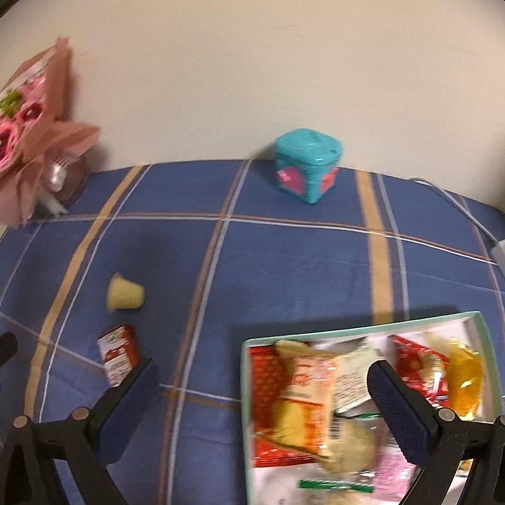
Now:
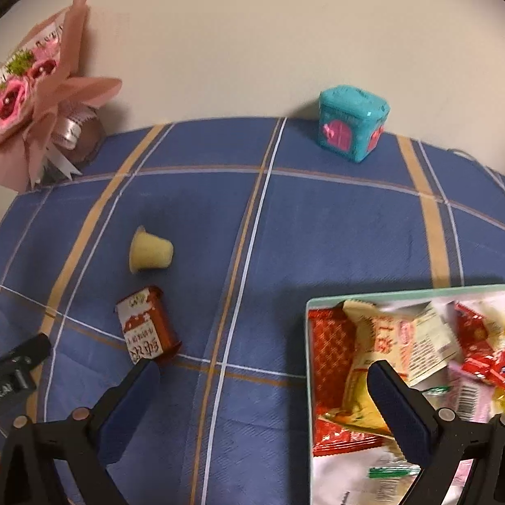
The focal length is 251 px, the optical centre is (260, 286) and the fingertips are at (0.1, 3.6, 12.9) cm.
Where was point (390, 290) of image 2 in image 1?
[325, 329]
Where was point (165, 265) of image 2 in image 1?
[137, 306]
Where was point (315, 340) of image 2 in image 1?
[254, 372]
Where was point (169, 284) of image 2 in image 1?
[140, 322]
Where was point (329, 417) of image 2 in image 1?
[261, 436]
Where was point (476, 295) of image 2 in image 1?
[419, 326]
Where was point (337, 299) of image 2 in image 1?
[272, 339]
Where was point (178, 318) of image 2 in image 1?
[147, 351]
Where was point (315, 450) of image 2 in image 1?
[256, 463]
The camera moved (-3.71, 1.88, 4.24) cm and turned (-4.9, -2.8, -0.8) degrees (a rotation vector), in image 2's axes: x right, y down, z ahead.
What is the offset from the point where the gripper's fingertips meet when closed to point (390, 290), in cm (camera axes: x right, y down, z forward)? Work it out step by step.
Match in image 1: (325, 329)
Lens distortion: too large to triangulate
Depth ≈ 21.3 cm
Right of the camera ≈ 12.1 cm
Down from the camera ≈ 0.4 cm
From the fingertips = (right, down, depth) − fingertips = (12.1, 0.4, 21.3) − (0.1, 3.6, 12.9) = (12.0, -3.2, 8.4) cm
If I closed now, would that point be between the fingertips? no
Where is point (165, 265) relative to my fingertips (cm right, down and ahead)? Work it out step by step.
Match in image 1: (137, 306)
Lens distortion: too large to triangulate
Depth ≈ 23.0 cm
Right of the camera ≈ -9.3 cm
Down from the camera ≈ -2.0 cm
From the fingertips = (right, down, depth) − fingertips = (-9.3, -2.0, 23.0) − (0.1, 3.6, 12.9) = (-9.4, -5.6, 10.1) cm
If I closed now, would that point be between the fingertips? no
